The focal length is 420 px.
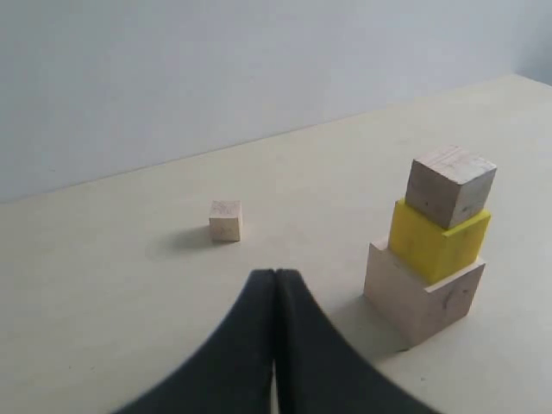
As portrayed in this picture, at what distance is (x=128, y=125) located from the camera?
0.681m

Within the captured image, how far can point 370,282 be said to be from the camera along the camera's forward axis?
47.2 cm

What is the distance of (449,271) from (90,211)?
49.8cm

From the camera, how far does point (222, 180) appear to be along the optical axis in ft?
2.280

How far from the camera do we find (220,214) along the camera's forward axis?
556 millimetres

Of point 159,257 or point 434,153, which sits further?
point 159,257

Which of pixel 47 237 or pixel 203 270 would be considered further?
pixel 47 237

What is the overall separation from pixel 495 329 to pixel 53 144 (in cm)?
63.3

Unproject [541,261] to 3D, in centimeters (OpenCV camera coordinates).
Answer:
(32.7, 9.1, 52.6)

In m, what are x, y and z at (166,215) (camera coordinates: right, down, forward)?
(-0.159, 0.040, 0.624)

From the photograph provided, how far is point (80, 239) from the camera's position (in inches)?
22.96

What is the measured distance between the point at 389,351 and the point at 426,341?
4.1 centimetres

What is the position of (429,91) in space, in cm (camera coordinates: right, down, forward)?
(34.3, -21.3, 94.8)

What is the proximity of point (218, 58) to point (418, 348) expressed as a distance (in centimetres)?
51.0

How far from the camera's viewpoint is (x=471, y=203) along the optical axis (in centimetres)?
36.3

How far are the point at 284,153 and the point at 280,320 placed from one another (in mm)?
675

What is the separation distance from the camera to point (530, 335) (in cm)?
44.0

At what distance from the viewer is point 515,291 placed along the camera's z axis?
1.604 ft

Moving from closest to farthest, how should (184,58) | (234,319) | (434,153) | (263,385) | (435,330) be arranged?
(263,385) < (234,319) < (434,153) < (435,330) < (184,58)

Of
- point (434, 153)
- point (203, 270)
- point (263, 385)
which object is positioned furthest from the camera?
point (203, 270)

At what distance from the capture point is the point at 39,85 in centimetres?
59.5

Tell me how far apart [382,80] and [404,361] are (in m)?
0.602

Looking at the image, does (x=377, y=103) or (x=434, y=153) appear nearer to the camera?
(x=434, y=153)
